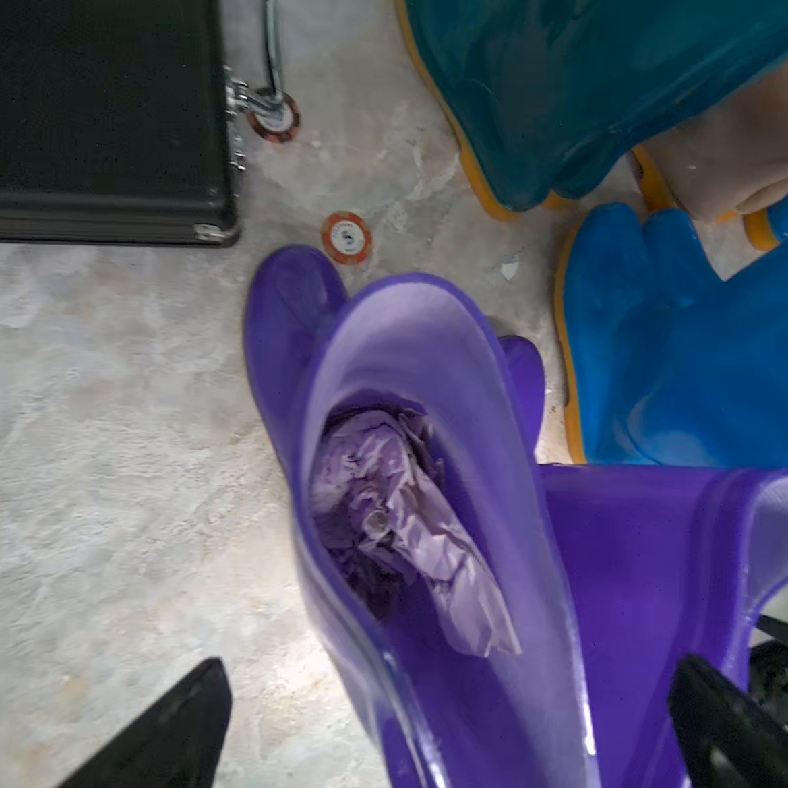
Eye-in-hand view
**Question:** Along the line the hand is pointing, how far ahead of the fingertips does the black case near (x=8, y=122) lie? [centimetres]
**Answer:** About 22.9 centimetres, forward only.

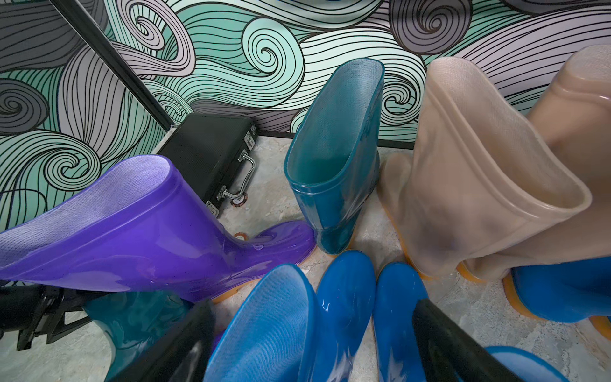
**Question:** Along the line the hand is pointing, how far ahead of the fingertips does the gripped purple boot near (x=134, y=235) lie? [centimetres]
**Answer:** About 9.3 centimetres, forward only.

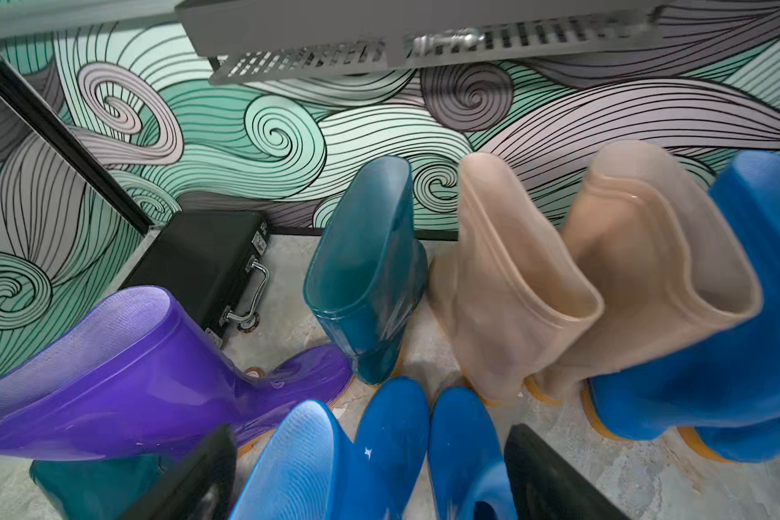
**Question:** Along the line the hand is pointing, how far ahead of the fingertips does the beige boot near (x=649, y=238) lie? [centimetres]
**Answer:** About 13.6 centimetres, forward only.

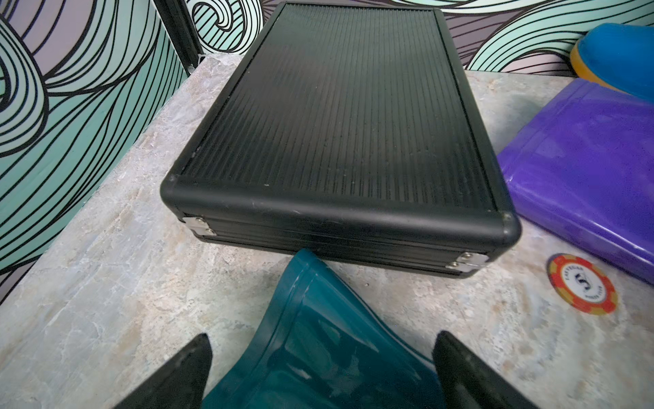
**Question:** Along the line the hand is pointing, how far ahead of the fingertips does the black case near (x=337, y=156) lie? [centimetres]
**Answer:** About 8.2 centimetres, forward only.

